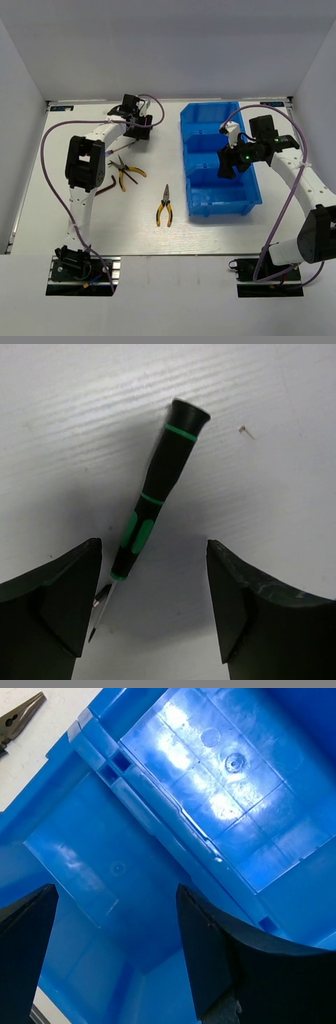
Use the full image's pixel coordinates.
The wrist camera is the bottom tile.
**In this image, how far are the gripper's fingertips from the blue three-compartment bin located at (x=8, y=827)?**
15.8 centimeters

